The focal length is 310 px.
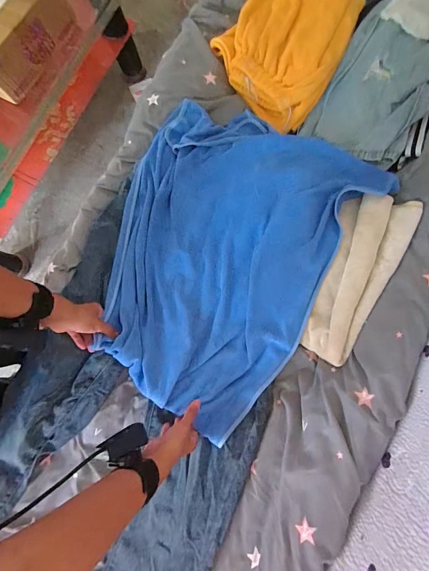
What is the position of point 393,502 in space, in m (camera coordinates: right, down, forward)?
(0.249, 0.297, 0.450)

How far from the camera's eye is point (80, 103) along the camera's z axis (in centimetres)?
112.0

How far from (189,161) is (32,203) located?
2.711 feet

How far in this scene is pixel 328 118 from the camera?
0.656m

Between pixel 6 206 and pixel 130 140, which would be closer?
pixel 130 140

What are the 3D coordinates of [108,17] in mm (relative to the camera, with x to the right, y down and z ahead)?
(-338, -862, 952)

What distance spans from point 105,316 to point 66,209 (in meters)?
0.743

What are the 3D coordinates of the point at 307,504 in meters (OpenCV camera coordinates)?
(0.145, 0.334, 0.507)

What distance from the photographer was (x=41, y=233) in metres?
1.211

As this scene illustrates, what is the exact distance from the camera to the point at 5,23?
2.284 ft

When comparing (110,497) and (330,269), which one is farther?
(330,269)

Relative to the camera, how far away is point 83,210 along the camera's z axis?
670 mm

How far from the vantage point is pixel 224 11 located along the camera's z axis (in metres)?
0.752

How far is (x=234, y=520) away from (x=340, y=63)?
932 millimetres

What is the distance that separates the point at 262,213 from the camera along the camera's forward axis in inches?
25.09

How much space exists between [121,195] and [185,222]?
0.503ft

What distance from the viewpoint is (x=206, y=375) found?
0.644 metres

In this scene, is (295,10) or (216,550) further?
(295,10)

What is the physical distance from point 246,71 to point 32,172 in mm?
742

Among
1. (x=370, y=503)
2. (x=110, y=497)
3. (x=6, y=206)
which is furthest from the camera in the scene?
(x=6, y=206)

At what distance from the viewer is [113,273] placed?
656 mm

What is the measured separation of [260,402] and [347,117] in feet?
2.029

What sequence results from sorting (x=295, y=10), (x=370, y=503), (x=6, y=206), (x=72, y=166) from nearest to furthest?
(x=370, y=503), (x=295, y=10), (x=6, y=206), (x=72, y=166)
